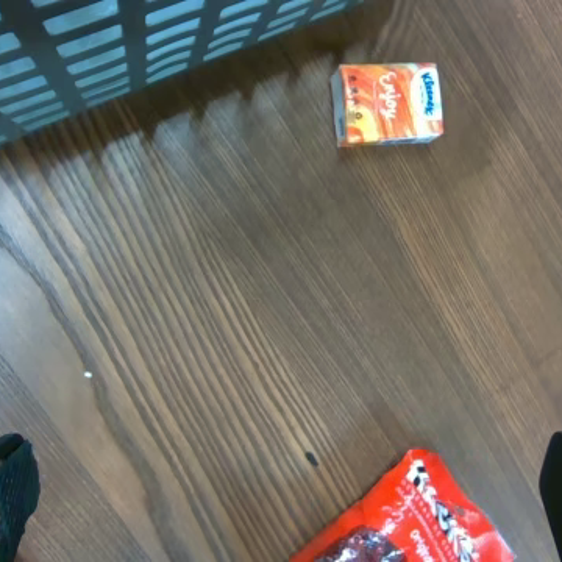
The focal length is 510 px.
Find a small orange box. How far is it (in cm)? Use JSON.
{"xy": [384, 106], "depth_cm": 34.6}
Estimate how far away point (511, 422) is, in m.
0.403
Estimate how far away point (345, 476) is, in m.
0.373
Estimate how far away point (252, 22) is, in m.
0.262
